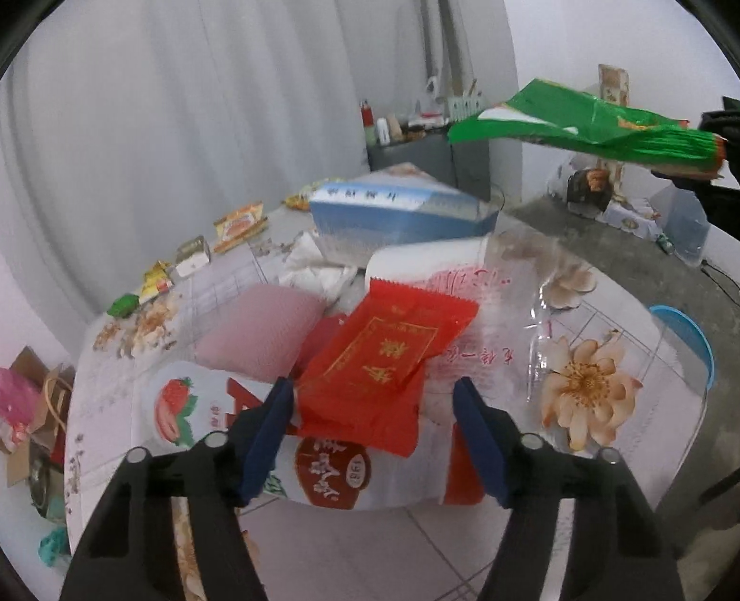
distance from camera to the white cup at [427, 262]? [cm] 17 cm
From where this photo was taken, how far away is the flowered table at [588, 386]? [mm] 143 mm
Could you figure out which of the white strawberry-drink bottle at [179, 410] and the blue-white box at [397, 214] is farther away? the blue-white box
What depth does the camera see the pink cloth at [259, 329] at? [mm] 208 mm
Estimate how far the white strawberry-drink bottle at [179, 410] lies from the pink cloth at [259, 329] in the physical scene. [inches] 4 in
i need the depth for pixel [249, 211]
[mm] 448 mm
